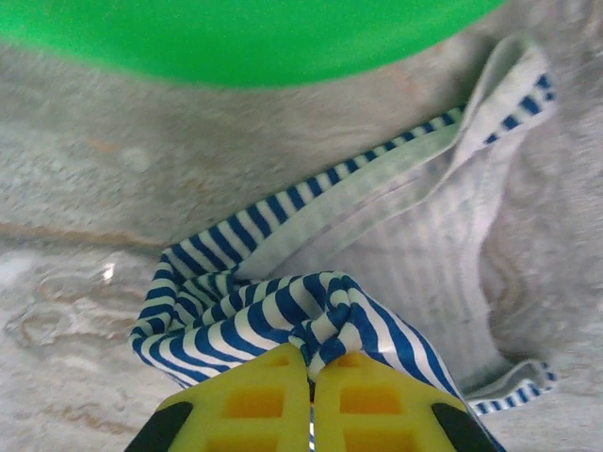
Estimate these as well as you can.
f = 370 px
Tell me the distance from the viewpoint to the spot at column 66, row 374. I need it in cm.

Roughly 18.9 centimetres.

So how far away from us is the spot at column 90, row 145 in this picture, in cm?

14.1 centimetres from the camera.

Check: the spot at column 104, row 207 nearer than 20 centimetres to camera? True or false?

True

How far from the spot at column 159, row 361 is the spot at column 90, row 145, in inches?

That's roughly 3.4 inches.

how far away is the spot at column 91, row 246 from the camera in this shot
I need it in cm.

It's about 16.0 centimetres away.

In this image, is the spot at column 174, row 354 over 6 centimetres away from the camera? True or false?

True

